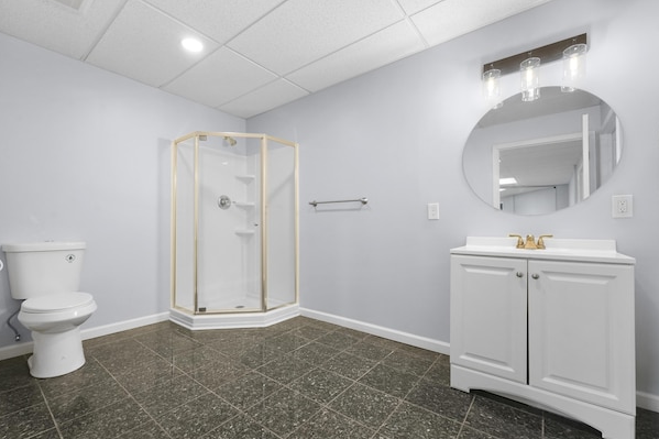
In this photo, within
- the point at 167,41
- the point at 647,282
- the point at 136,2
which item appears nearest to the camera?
the point at 647,282

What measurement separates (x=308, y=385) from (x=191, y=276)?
1709mm

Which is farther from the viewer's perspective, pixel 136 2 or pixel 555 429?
pixel 136 2

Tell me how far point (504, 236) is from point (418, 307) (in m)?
0.81

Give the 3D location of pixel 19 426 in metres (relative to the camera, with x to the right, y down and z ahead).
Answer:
(-1.45, 0.96, 1.35)

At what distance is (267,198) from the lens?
10.1 ft

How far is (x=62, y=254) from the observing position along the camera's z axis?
2.12m

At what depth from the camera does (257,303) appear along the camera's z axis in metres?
2.91

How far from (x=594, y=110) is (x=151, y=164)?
339 centimetres

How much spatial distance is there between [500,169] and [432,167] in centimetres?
44

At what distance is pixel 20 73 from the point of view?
84.8 inches

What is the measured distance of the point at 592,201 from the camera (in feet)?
5.56

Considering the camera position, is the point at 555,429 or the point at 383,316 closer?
the point at 555,429

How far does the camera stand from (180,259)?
293 cm

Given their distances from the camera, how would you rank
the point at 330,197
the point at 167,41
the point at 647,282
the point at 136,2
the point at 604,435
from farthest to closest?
1. the point at 330,197
2. the point at 167,41
3. the point at 136,2
4. the point at 647,282
5. the point at 604,435

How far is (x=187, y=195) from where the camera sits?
9.64ft

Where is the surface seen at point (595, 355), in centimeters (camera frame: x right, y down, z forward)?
(121, 62, 135)

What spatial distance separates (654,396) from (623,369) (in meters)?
0.50

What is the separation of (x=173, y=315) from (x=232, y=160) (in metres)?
1.71

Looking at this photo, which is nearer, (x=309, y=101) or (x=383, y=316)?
(x=383, y=316)

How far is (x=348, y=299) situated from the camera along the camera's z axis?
2.71m

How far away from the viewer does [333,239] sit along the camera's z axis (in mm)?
2841

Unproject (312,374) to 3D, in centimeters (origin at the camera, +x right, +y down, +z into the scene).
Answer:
(-10, 97, 184)
